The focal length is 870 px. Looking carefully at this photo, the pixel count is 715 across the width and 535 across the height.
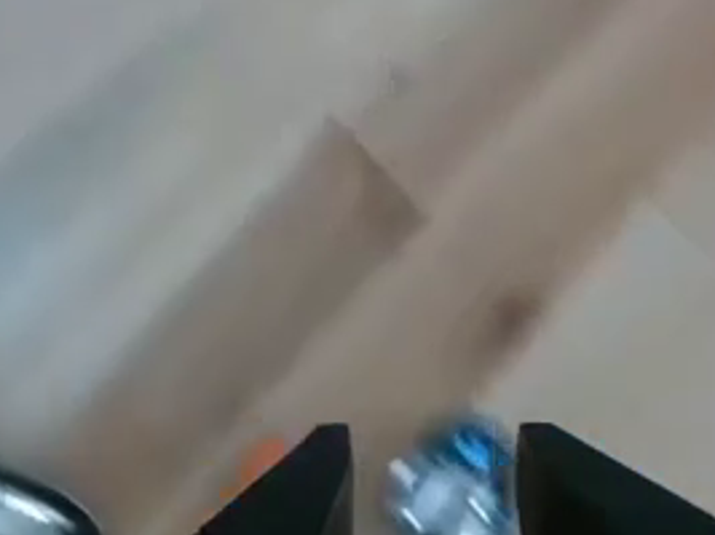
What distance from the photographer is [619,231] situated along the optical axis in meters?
0.267

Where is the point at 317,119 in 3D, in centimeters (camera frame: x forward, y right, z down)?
(24.4, -1.1, -4.1)

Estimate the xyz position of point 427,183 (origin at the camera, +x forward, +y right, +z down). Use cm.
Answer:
(25.1, 2.0, -2.4)

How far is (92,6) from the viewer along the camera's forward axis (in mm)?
231

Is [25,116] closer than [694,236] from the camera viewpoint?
Yes

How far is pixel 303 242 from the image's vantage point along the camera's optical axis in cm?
23.6

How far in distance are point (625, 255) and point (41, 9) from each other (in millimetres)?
180

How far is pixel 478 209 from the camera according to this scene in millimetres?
254

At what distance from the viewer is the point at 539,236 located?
258mm

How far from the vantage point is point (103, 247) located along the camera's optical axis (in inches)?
8.65

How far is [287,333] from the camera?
23.0cm

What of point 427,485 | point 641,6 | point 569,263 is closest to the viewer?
point 427,485

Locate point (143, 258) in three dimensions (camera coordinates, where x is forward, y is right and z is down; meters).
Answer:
(0.222, -0.055, -0.002)

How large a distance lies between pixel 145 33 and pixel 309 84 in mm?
46

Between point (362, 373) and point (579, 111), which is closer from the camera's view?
point (362, 373)

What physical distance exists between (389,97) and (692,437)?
0.137 meters

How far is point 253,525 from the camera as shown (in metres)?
0.074

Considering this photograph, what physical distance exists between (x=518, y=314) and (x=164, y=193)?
10.5cm

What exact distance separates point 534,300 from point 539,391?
27mm

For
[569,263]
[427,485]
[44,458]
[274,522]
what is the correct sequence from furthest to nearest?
[569,263] > [427,485] > [44,458] > [274,522]

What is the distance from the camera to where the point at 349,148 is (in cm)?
24.6

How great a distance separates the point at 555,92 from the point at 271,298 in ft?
0.365

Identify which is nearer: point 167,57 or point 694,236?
point 167,57
